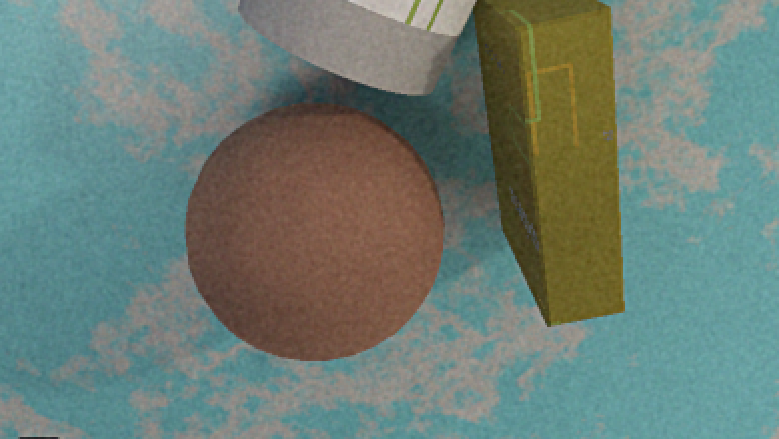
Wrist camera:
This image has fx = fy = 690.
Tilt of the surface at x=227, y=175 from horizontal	65°
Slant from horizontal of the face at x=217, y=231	49°
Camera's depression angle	62°
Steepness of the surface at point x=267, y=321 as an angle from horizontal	23°
